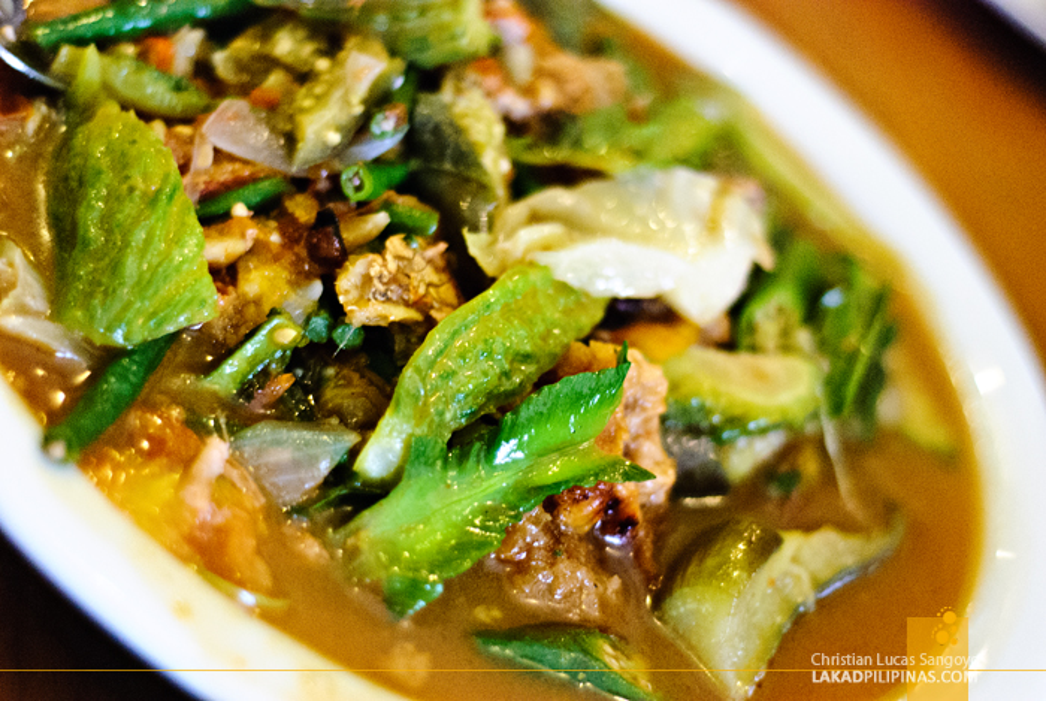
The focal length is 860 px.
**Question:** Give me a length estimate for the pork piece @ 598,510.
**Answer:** about 5.0 cm

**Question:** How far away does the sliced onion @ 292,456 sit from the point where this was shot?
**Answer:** about 14.2 cm

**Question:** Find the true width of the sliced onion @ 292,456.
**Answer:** about 1.3 cm

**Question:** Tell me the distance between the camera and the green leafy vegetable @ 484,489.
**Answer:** about 14.2 cm

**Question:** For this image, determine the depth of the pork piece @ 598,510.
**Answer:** about 16.0 cm

